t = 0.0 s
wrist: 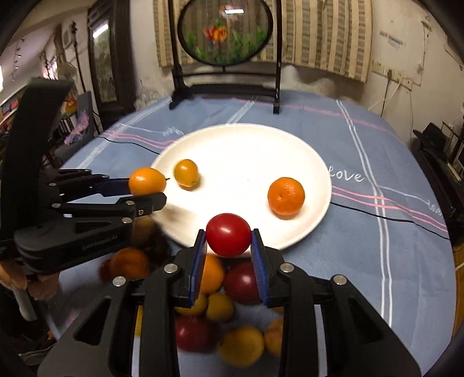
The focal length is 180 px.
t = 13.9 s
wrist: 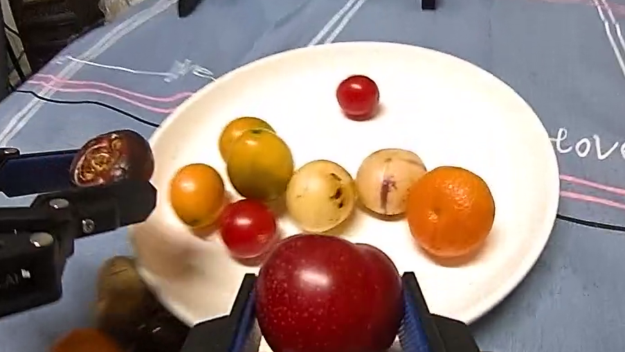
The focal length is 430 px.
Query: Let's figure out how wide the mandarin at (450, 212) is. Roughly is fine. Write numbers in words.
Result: four centimetres
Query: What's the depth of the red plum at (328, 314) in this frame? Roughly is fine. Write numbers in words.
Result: nine centimetres
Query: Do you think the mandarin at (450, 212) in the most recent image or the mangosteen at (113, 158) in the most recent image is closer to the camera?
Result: the mangosteen
